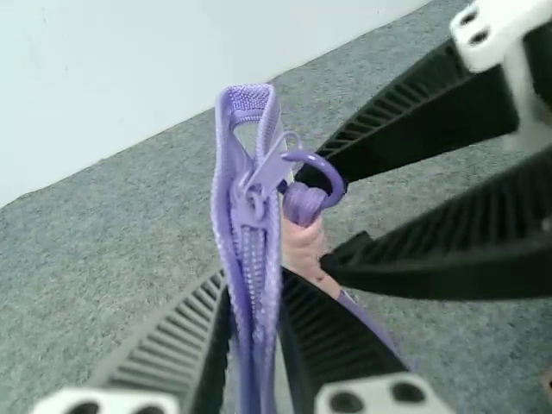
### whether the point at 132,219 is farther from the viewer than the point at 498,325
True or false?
true

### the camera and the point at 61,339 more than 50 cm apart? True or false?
false

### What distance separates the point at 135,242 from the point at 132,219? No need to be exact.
3 cm

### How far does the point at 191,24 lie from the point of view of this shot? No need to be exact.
50 cm

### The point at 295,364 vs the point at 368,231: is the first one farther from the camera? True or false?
false

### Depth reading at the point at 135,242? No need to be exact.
38 cm

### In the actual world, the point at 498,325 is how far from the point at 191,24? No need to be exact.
46 cm

